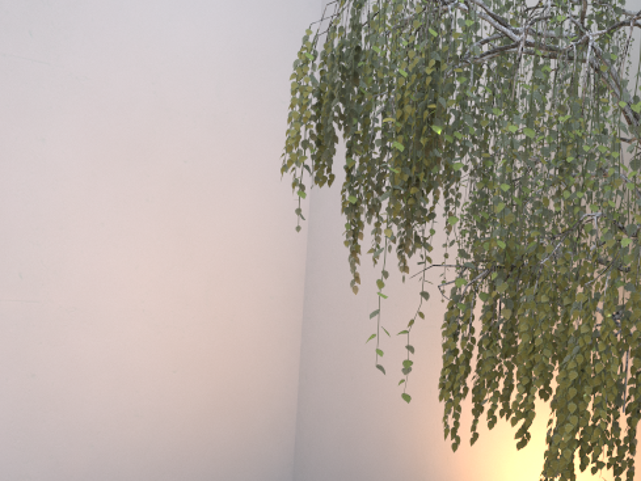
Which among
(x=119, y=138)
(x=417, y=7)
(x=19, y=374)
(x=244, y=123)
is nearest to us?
(x=417, y=7)

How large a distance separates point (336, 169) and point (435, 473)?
1.51 m

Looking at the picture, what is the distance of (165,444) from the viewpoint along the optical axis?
16.2 ft

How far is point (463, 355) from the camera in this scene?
2.78 meters

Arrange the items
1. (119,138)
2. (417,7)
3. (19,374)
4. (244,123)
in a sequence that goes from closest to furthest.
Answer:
(417,7)
(19,374)
(119,138)
(244,123)

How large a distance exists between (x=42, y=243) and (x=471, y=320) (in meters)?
2.32

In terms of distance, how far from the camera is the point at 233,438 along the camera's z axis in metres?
5.18

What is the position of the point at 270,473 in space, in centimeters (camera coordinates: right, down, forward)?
(-23, 109, 531)

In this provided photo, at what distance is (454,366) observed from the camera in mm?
2827

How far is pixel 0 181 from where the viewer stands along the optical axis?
454 centimetres

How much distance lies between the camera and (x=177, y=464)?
16.4 feet

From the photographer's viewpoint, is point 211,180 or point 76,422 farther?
point 211,180

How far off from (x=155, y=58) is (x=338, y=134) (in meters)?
0.86

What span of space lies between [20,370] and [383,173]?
6.59ft

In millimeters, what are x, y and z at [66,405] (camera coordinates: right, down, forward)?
(-954, 658, 4670)

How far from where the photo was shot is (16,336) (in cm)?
455

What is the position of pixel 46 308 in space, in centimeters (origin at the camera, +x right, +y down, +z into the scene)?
(-100, 28, 463)

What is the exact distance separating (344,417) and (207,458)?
1.99 feet

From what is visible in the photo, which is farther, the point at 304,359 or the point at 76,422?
the point at 304,359

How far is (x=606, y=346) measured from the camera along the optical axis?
7.74 feet

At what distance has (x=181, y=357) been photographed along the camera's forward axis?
501cm

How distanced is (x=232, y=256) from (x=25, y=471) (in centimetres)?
124

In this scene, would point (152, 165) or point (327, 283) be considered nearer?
point (152, 165)
